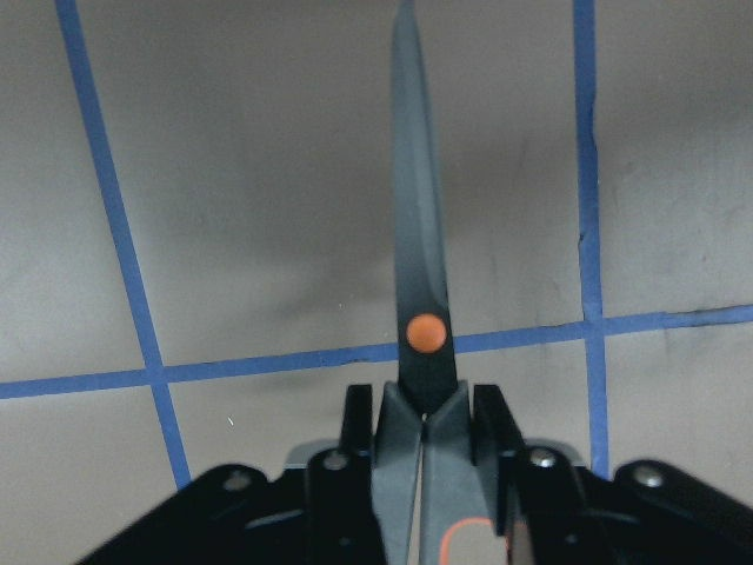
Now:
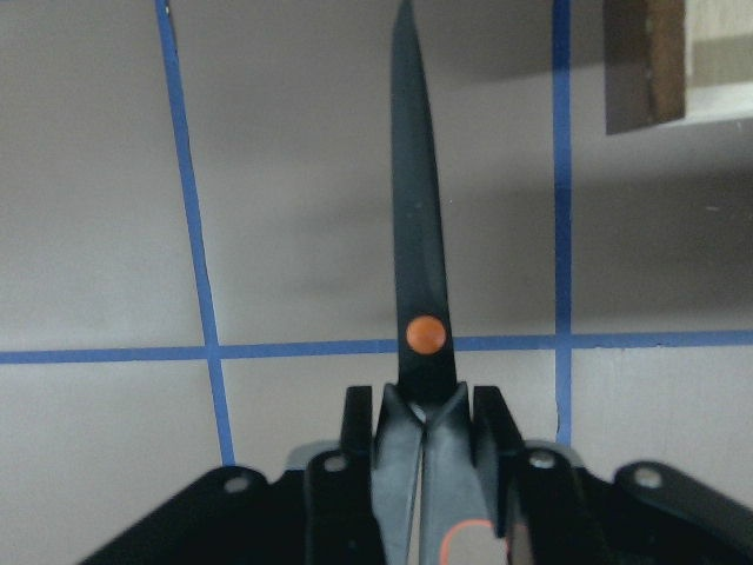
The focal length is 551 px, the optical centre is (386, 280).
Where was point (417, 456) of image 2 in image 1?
moved
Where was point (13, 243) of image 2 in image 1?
out of view
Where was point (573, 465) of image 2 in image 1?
on the gripper
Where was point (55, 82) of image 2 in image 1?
out of view
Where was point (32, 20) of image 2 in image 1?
out of view
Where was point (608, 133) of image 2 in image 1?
out of view
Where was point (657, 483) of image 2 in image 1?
on the gripper
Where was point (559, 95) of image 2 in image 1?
out of view
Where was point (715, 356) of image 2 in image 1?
out of view
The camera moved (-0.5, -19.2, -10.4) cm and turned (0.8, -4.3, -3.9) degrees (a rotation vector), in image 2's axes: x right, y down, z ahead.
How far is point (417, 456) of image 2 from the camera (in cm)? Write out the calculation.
Match in image 1: it moved, so can't triangulate
Depth by eye ≈ 14.5 cm
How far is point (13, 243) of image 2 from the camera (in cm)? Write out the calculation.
Match in image 1: out of view, so can't triangulate
Depth by eye ≈ 36.5 cm
